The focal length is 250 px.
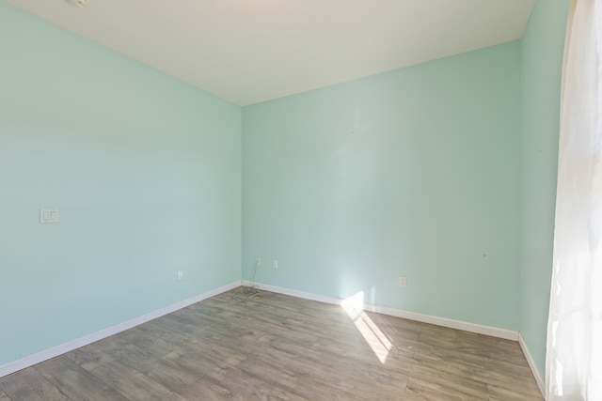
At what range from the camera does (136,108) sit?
2.63 meters

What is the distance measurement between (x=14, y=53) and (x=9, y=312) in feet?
6.35

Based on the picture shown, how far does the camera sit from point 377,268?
2.87 meters

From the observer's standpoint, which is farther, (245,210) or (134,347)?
(245,210)

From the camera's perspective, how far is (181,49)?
2439 millimetres

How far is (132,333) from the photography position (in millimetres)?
2441

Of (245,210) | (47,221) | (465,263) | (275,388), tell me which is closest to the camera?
(275,388)

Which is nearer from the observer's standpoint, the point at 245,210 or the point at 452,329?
the point at 452,329

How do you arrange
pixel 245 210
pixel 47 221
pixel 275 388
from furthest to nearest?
1. pixel 245 210
2. pixel 47 221
3. pixel 275 388

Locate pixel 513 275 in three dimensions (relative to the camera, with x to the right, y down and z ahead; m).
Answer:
(1.92, 0.68, 2.28)

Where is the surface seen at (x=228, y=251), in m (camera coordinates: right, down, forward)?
(-1.07, 0.74, 3.69)

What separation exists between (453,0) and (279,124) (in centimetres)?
227

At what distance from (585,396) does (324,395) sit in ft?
4.17

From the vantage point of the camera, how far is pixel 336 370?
74.9 inches

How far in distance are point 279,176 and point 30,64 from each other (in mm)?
2516

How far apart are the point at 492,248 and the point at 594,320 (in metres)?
1.62

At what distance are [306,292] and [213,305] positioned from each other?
1.19 meters

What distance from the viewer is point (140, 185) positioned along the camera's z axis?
265cm

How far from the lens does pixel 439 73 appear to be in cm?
255

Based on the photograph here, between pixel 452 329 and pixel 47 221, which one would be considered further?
pixel 452 329

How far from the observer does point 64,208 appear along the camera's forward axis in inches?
83.8

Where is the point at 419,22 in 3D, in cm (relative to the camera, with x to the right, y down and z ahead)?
(96, -145, 205)

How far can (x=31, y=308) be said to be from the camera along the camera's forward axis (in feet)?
6.44
